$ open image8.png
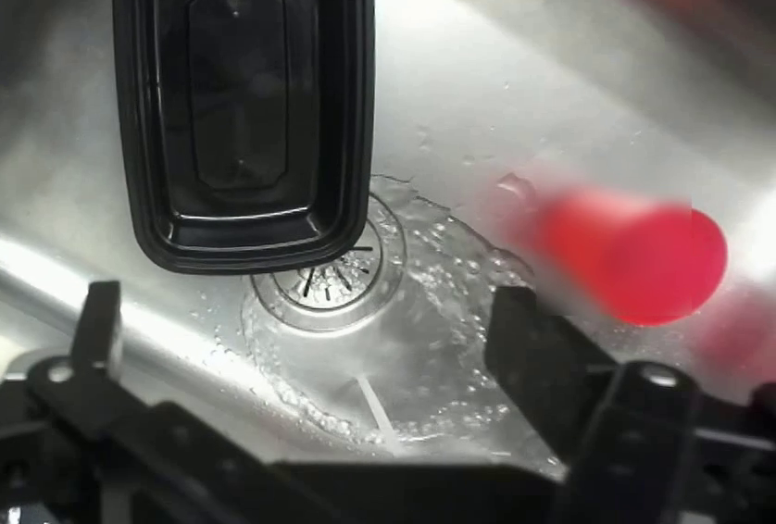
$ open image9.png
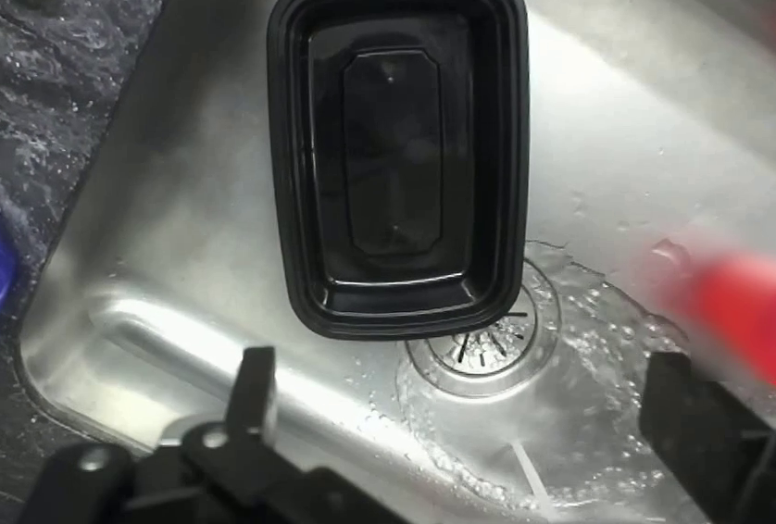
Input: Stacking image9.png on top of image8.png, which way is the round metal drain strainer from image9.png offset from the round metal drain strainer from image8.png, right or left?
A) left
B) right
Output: B
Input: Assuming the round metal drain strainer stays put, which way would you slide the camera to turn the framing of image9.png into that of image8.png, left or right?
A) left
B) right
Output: B
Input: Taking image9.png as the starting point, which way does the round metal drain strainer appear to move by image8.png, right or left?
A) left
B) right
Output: A
